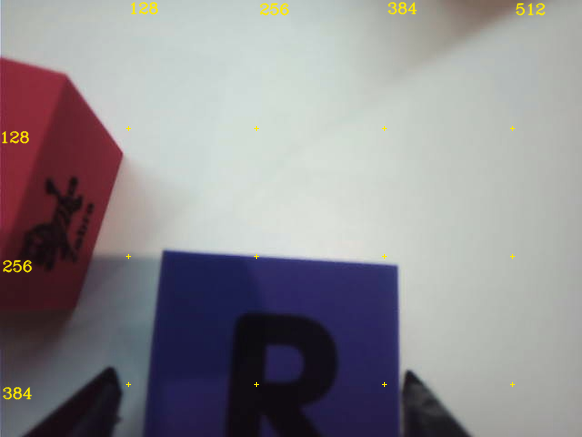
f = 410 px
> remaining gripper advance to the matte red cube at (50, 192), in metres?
About 0.019 meters.
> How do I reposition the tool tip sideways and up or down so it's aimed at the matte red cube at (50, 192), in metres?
0.046 meters left and 0.040 meters up.
